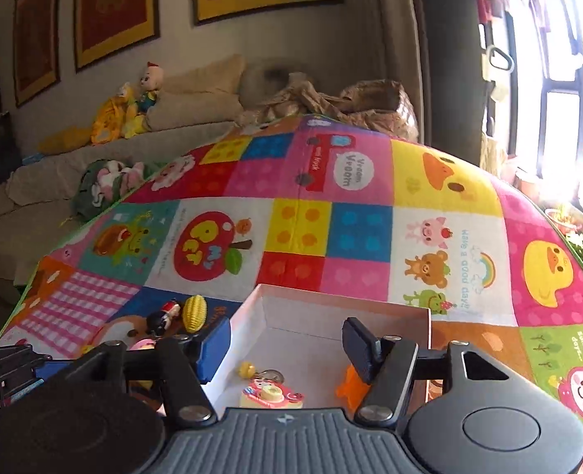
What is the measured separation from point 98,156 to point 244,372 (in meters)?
1.540

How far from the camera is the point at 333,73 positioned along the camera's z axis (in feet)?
3.849

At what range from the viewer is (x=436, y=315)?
1.241ft

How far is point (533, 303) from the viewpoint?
1.171 ft

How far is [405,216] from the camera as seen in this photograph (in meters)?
0.470

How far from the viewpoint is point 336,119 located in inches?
27.69

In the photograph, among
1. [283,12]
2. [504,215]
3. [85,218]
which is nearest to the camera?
[504,215]

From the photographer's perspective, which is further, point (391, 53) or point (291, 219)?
point (391, 53)

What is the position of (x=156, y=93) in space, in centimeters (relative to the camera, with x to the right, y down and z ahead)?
(-66.3, -71.9, 130.4)

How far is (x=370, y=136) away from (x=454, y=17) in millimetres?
583

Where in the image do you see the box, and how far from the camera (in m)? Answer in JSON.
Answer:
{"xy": [363, 305], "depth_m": 0.319}

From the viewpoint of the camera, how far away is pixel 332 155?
0.554 metres

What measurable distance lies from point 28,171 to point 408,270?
2299 mm

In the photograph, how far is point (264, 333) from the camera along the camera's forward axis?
37.2cm

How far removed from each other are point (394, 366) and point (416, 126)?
0.779 metres

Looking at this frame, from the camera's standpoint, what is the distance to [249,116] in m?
0.835

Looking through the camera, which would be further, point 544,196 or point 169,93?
point 544,196

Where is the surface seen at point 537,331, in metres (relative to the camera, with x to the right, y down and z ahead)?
(0.353, 0.130, 0.320)
